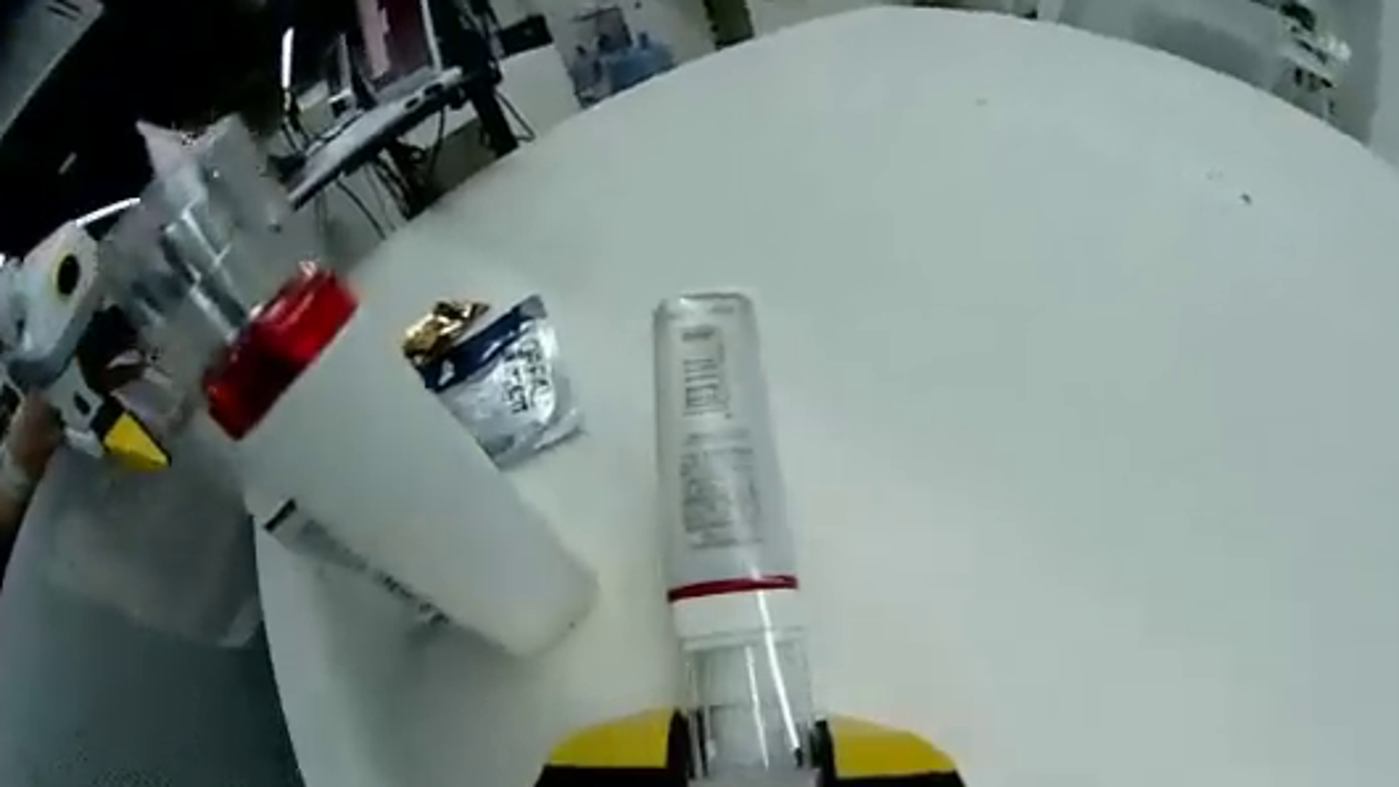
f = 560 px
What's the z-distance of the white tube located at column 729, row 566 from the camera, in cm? Close to 10.9 centimeters.
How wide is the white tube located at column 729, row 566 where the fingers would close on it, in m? My estimate is 0.026 meters.
